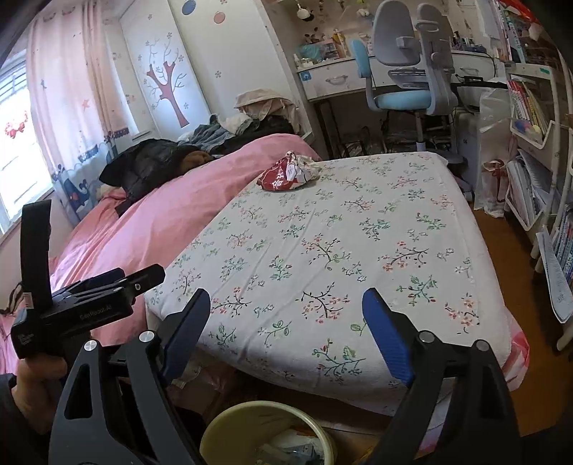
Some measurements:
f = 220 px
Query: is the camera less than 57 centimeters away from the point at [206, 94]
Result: no
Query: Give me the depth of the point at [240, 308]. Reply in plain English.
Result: Approximately 24.5 centimeters.
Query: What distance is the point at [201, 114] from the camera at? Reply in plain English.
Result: Roughly 135.4 centimeters from the viewpoint.
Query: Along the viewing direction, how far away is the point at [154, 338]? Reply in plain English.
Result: 6.9 centimeters from the camera.
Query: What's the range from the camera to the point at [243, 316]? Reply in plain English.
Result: The camera is 23.3 centimeters from the point at [243, 316].
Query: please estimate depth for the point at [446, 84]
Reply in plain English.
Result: It's about 50.6 centimeters away.
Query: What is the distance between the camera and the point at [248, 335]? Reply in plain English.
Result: Close to 21.0 centimeters.
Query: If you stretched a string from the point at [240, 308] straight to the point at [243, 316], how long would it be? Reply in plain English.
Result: Around 1.5 centimeters, point to point.
